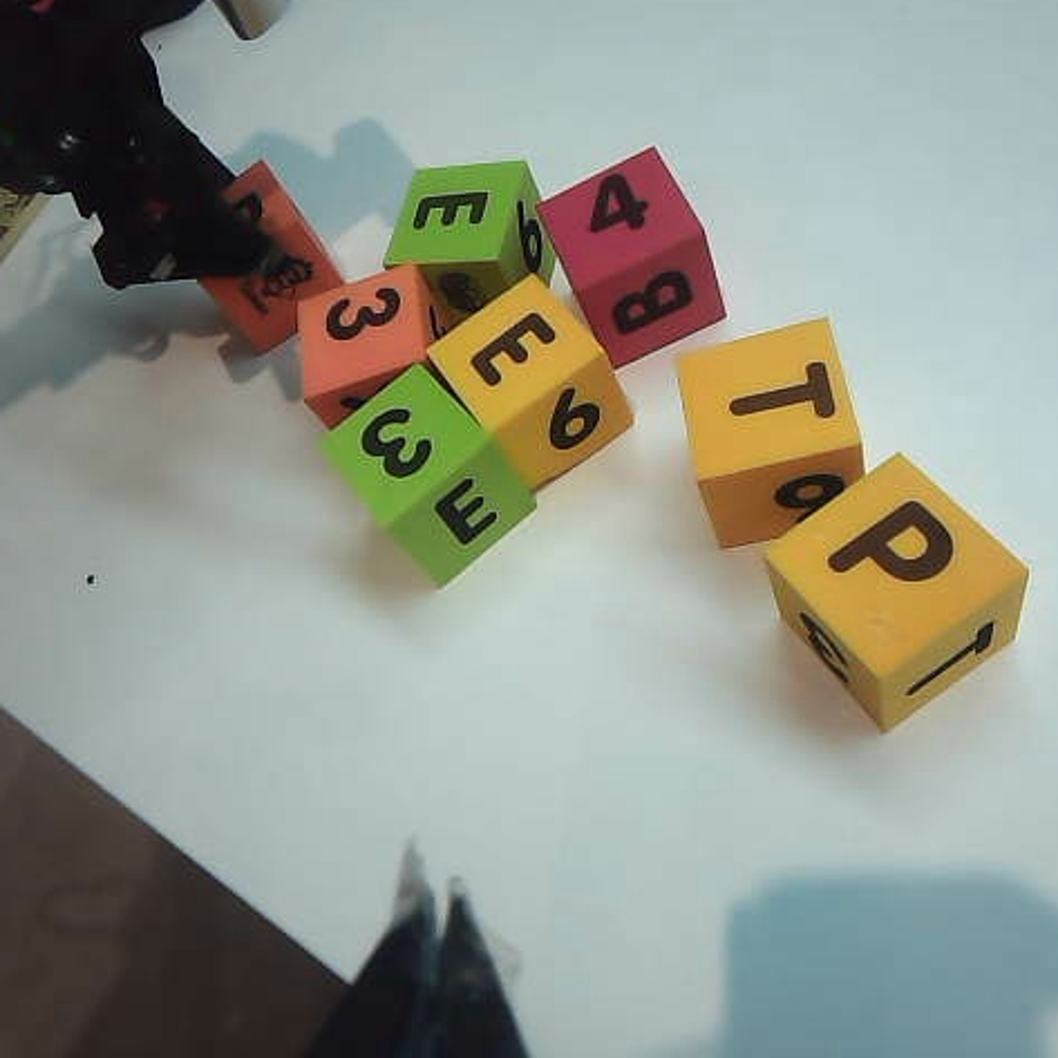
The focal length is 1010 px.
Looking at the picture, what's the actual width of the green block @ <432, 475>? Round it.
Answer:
5 cm
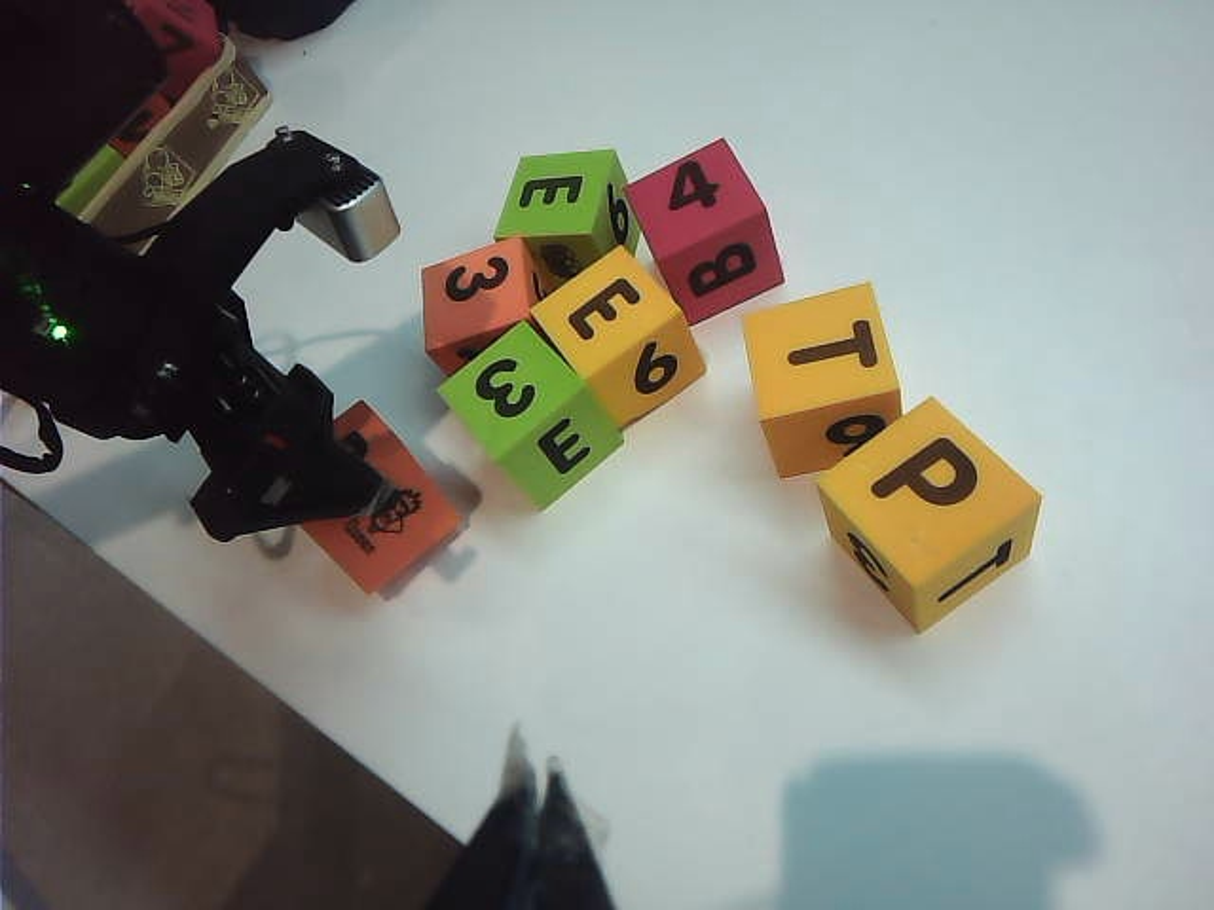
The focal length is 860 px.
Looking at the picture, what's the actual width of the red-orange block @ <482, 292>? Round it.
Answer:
6 cm
